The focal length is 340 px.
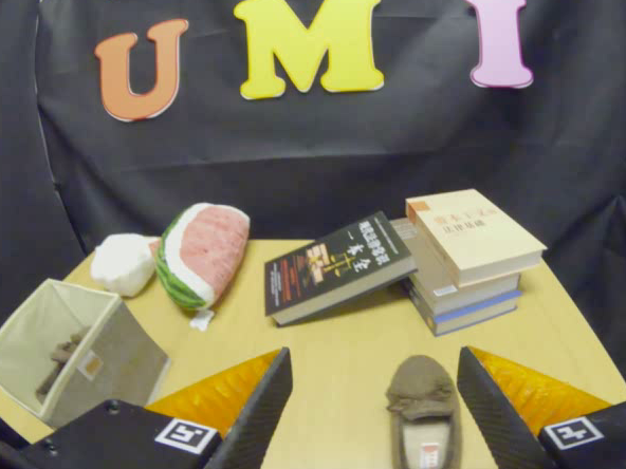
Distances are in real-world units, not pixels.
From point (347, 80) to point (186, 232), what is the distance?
0.526 m

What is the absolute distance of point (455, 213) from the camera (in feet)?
1.920

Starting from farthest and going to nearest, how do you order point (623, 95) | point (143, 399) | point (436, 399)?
point (623, 95), point (143, 399), point (436, 399)

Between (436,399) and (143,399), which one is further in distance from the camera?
(143,399)

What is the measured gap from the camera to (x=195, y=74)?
0.765 meters

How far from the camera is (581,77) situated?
57.9 cm

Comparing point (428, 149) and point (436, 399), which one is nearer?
point (436, 399)

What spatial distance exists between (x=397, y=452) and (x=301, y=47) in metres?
0.892

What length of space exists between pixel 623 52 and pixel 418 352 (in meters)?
1.017

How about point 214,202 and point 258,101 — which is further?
point 214,202

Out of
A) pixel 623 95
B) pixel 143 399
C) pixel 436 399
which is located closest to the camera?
pixel 436 399

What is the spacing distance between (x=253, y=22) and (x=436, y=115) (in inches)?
21.08

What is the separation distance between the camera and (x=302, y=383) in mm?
446

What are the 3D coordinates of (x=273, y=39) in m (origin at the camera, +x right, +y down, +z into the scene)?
(-0.123, -0.531, 0.696)

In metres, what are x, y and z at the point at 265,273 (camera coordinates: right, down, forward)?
(-0.092, 0.085, 0.652)

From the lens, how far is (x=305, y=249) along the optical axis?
2.151 feet

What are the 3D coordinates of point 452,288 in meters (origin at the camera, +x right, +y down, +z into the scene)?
(0.199, 0.096, 0.466)

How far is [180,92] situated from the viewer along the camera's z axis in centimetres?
79.3

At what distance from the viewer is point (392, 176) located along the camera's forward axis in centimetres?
81.3

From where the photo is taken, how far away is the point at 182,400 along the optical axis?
0.338 ft

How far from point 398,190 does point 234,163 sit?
0.433 m

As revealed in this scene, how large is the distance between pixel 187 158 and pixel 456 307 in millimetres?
780

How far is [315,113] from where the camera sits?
770 mm
